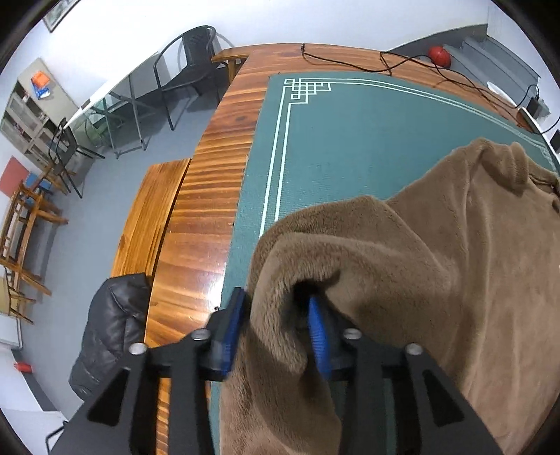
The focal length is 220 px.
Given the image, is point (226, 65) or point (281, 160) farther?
point (226, 65)

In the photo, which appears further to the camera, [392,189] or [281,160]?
[281,160]

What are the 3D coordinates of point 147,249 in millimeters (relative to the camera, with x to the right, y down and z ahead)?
(-397, 33, 580)

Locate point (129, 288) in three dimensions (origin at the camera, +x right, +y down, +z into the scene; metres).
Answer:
(-0.383, 0.132, 0.458)

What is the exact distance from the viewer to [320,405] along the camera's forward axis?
4.15 inches

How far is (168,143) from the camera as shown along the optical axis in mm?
1468

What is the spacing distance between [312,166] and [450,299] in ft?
0.58

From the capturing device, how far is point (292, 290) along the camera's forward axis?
0.10 m

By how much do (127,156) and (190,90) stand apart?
2.997 ft

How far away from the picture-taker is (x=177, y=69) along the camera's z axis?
4.342 ft

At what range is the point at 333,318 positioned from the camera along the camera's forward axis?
8.5 cm

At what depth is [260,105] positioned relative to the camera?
0.27 metres

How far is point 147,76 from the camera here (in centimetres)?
121.5

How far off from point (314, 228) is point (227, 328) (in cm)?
7.2

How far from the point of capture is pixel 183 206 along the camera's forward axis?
0.22 meters

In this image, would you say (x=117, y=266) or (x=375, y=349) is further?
(x=117, y=266)

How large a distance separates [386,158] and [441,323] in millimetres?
172
